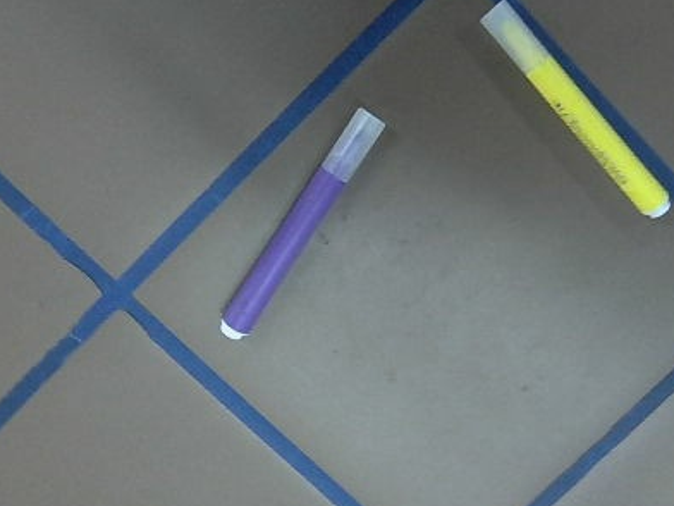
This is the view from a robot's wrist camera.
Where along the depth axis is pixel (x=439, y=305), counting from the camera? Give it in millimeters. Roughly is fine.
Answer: 373
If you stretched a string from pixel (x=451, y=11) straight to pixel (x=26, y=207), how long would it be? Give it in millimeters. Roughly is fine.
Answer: 213
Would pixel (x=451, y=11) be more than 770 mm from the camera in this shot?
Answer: no
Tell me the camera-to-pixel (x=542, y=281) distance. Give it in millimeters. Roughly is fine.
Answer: 368
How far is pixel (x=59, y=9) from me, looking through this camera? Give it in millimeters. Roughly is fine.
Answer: 365
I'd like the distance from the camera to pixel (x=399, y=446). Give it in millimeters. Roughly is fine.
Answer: 384
